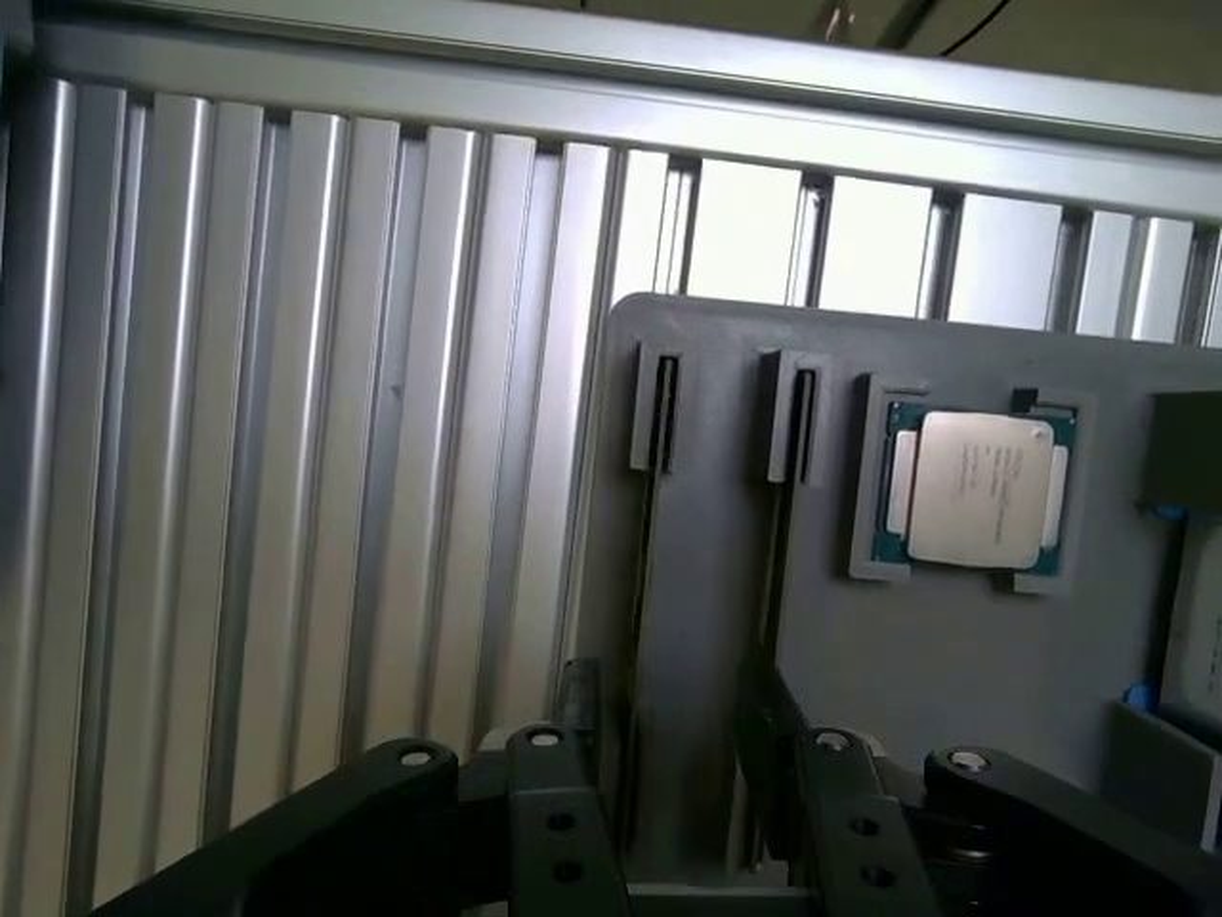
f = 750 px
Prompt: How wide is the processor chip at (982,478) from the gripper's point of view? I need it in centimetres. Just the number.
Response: 4

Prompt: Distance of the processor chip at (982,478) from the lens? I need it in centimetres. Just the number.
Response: 21

